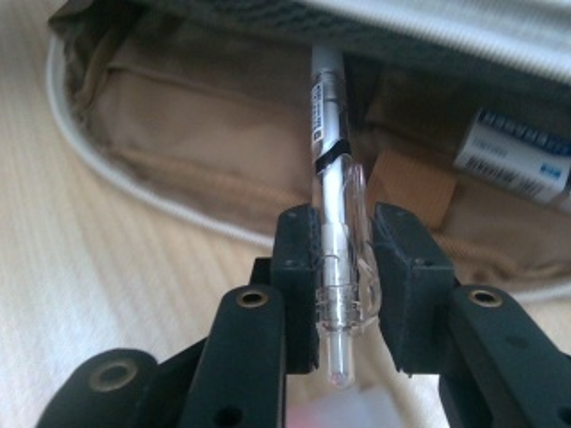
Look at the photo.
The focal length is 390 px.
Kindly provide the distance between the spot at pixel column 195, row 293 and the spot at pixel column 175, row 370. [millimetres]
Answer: 67 millimetres
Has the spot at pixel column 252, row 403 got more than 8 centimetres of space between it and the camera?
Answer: nope
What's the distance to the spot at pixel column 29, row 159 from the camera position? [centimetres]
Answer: 15.9 centimetres
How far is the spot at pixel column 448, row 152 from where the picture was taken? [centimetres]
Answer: 12.3 centimetres
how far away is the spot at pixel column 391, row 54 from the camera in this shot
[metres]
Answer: 0.102 metres
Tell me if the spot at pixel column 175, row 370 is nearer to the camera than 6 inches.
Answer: yep
